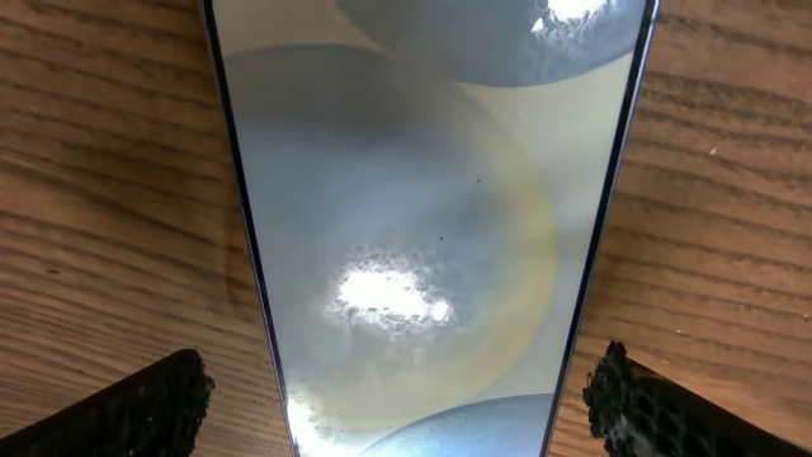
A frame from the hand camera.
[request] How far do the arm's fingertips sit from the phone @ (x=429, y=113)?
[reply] My estimate: 5.8 cm.
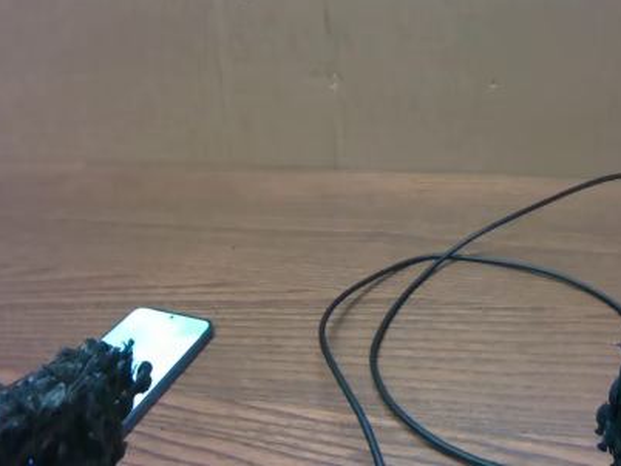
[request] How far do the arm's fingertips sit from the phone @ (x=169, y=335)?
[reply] My estimate: 33.0 cm.
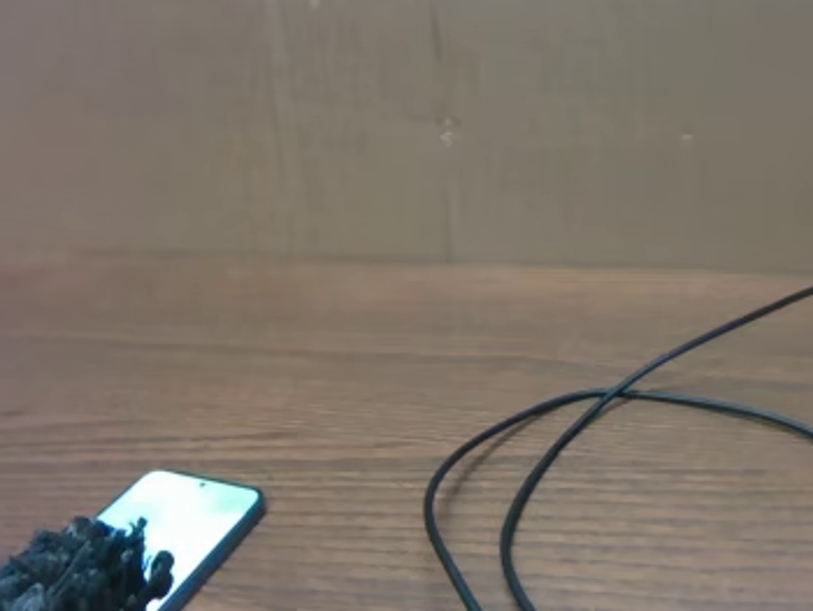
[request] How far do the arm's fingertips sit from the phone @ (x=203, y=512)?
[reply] My estimate: 32.8 cm.
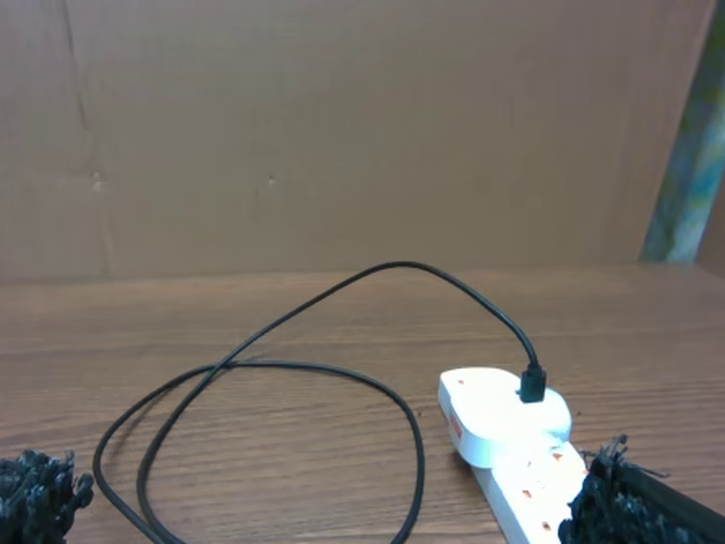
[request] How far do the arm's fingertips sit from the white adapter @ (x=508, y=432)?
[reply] My estimate: 24.1 cm.
